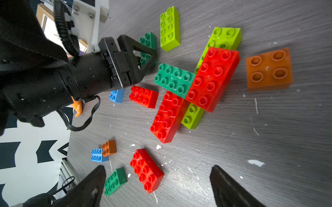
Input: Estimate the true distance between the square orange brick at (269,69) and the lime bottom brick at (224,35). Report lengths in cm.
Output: 6.3 cm
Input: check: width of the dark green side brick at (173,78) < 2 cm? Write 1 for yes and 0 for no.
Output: 0
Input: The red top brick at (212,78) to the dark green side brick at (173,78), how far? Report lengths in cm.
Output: 5.4 cm
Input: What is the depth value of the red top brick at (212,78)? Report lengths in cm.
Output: 13.0 cm
